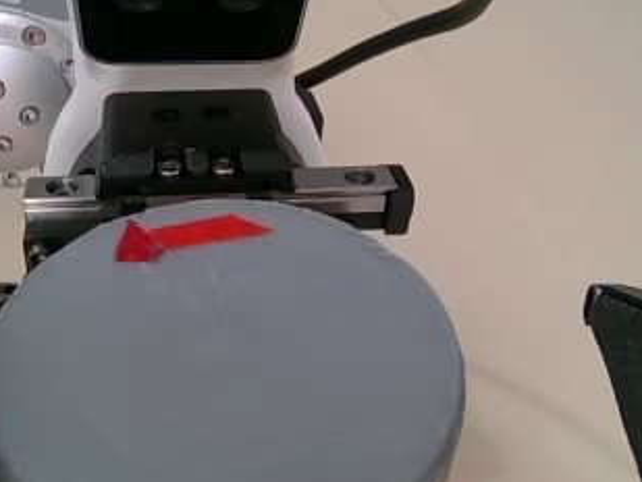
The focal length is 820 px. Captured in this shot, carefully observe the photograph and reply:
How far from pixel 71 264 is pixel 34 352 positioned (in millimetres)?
14

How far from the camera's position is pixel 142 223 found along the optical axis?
9.3 centimetres

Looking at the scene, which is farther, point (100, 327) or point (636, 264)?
point (636, 264)

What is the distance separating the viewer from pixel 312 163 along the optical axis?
6.74 inches

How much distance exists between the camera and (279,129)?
0.155 m

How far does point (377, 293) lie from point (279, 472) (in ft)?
0.079

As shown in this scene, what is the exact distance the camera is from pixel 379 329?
8.1 cm

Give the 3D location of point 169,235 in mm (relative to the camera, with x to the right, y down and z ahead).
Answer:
(-17, -1, 91)

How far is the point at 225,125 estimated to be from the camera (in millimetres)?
154

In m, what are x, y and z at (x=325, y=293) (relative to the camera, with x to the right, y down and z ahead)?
(0.000, 0.005, 0.085)

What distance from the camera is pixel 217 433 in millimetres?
70

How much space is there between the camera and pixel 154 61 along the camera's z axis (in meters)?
0.155

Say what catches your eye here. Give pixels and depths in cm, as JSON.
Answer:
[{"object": "lid", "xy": [223, 381], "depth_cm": 7.2}]

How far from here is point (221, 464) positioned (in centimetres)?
6.8

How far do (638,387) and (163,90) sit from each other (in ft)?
0.346

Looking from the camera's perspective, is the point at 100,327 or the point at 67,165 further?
the point at 67,165
